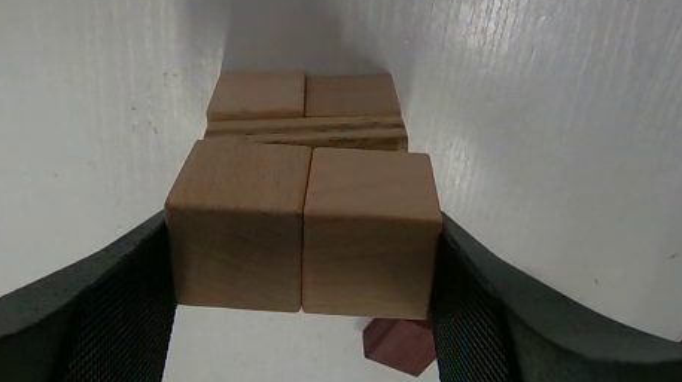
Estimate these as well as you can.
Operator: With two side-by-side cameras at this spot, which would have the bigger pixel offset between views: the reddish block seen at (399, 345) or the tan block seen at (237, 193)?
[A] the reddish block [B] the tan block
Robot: [B]
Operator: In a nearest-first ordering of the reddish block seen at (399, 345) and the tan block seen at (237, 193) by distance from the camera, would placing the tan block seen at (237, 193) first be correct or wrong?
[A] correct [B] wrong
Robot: [A]
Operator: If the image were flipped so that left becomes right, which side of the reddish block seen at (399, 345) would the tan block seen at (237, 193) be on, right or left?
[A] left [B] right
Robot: [B]
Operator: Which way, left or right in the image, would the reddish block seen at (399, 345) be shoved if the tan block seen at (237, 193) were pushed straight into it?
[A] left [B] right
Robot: [B]
